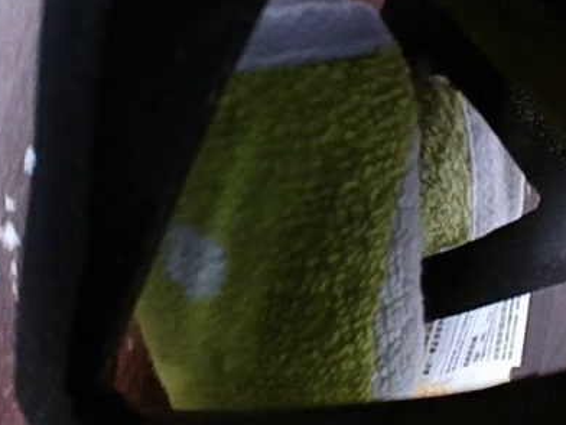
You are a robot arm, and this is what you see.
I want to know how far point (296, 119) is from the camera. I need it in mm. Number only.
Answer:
60
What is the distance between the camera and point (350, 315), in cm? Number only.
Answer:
6.3
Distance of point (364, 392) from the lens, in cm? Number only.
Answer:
6.5
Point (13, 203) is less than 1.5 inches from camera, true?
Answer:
no
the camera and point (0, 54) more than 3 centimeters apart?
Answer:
yes
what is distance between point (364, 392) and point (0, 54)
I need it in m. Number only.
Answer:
0.083
